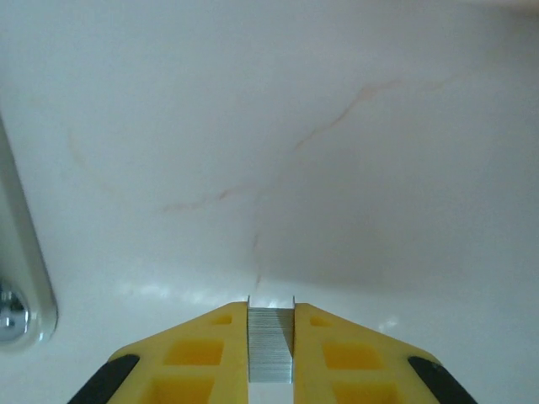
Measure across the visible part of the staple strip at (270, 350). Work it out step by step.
Real size: about 2.0 cm
Edge pixels: (270, 308), (270, 382)
Size in the image = 382 - 308 = 74 px
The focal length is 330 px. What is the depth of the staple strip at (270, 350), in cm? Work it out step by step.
Depth = focal length * real size / size in the image = 330 * 2.0 / 74 = 8.9 cm
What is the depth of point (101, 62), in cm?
11.7
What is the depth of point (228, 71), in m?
0.112
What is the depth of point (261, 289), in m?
0.124
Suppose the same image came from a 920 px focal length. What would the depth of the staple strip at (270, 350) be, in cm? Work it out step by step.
Depth = focal length * real size / size in the image = 920 * 2.0 / 74 = 24.9 cm
